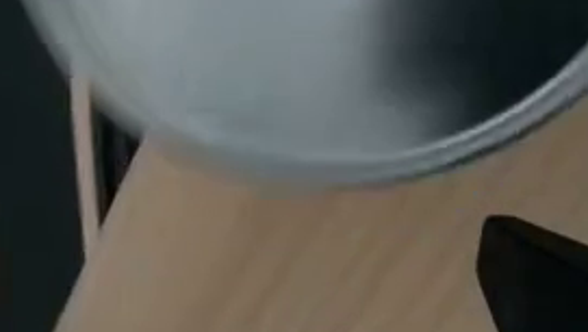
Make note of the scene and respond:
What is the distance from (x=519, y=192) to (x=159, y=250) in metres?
0.09

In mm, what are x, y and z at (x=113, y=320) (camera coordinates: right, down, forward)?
(-52, 44, 198)

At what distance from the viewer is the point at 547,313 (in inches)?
3.87

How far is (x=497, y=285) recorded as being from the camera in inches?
4.34

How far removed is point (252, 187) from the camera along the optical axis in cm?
17.8

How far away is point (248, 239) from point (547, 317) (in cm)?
9.5

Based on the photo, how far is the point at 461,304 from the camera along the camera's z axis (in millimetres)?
169

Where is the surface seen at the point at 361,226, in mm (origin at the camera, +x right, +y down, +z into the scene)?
(15, 14, 172)

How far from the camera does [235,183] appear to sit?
179 millimetres

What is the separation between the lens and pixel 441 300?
0.17 metres

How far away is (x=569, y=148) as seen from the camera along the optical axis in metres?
0.15

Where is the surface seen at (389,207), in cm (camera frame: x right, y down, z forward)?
(2.1, 0.9, 17.0)

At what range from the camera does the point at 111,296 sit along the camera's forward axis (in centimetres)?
19.6

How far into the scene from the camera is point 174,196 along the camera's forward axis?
185 millimetres

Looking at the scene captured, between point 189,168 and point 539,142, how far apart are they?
8.2 cm

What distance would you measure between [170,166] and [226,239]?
0.079ft
